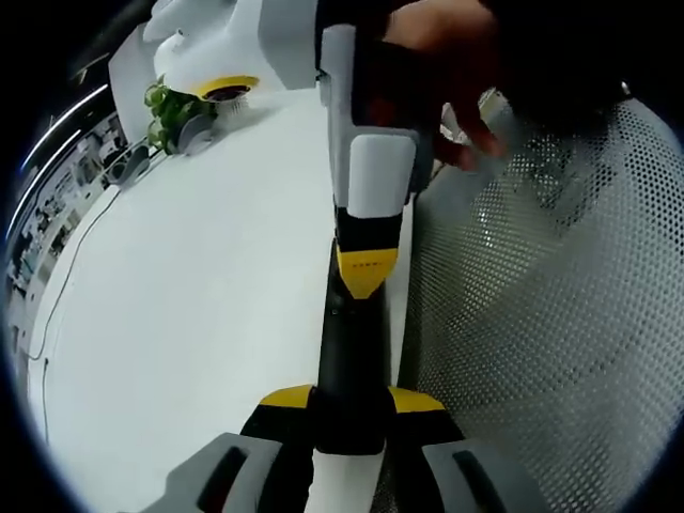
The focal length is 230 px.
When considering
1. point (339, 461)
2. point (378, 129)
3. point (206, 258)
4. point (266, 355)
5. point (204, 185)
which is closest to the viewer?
point (378, 129)

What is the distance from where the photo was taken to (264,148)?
0.316 metres

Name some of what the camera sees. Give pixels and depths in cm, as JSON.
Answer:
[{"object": "black remote", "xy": [351, 341], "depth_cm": 12.5}]

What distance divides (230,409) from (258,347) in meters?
0.048

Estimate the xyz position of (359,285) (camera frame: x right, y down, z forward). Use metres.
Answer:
(0.003, 0.006, 0.114)

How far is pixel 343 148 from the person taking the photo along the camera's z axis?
58 millimetres

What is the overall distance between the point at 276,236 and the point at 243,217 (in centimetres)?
5.6

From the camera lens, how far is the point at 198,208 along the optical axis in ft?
0.744

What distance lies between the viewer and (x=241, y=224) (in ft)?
0.665

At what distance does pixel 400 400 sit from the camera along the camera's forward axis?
0.086m

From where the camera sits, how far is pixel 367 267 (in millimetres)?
102

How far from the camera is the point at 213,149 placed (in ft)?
1.162

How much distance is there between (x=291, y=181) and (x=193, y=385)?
231 millimetres

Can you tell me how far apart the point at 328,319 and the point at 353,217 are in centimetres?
7.3

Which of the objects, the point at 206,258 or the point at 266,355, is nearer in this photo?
the point at 266,355

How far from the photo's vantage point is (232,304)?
0.153 m

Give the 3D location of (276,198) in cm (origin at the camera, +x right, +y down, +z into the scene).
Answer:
(-8.4, -8.3, 22.5)
